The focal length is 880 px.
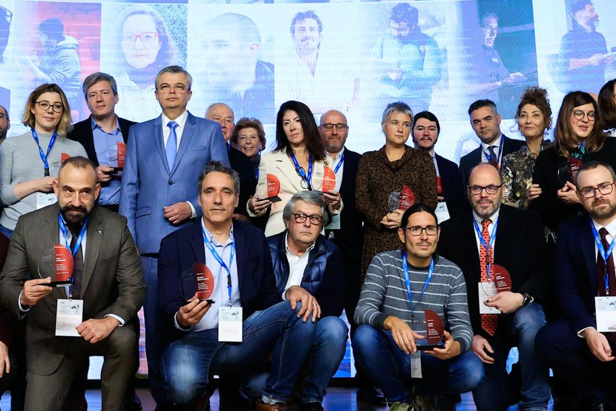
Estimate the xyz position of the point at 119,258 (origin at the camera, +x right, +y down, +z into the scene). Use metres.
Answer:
(-0.84, 0.24, 3.92)

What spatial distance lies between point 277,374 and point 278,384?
41 mm

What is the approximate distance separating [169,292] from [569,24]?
4.23m

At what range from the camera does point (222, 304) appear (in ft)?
13.2

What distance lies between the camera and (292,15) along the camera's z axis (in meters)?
6.84

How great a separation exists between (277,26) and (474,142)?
5.75 feet

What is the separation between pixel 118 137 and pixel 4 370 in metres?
1.60

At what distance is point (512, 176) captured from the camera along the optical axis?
16.4ft

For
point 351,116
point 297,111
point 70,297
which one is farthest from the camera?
point 351,116

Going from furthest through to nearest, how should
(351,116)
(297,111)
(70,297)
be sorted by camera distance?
(351,116), (297,111), (70,297)

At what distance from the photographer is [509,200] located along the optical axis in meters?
4.99

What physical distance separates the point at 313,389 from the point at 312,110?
9.78 ft

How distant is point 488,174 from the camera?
453 cm

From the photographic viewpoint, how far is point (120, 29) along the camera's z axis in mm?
6686

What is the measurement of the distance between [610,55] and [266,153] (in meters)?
3.17

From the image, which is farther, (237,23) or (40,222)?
(237,23)

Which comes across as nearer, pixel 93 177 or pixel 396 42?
pixel 93 177

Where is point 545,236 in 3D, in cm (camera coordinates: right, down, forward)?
(121, 15, 466)

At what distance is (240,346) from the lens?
398 centimetres

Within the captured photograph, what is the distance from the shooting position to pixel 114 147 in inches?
192

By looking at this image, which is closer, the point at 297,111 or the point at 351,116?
the point at 297,111

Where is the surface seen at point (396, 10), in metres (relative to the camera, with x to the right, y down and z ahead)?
(0.69, -1.53, 6.88)

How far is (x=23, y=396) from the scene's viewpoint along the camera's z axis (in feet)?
14.0
